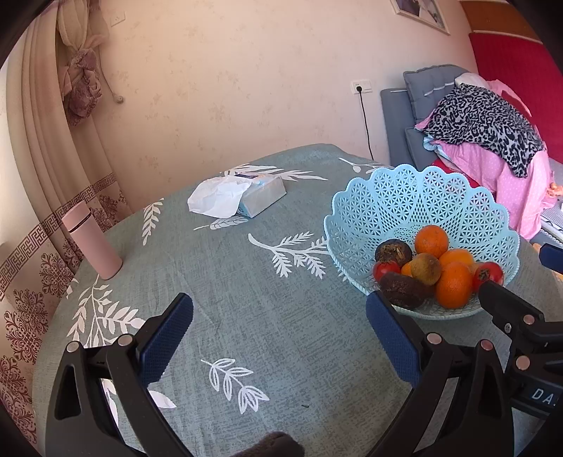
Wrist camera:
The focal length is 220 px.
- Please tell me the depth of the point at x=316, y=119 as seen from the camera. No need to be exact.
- Around 1129mm
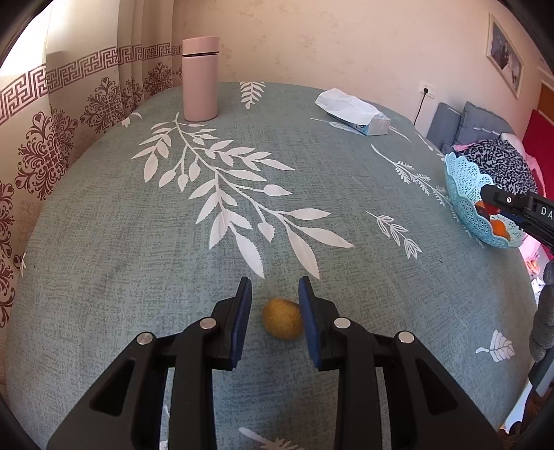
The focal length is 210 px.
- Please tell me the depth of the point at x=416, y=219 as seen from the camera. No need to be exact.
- Around 230mm
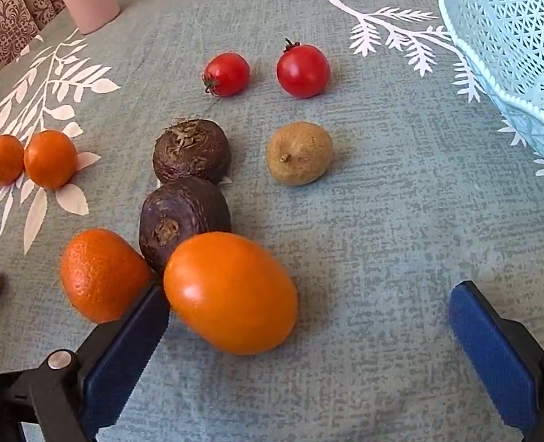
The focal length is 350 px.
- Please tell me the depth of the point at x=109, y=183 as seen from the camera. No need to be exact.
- Around 185mm
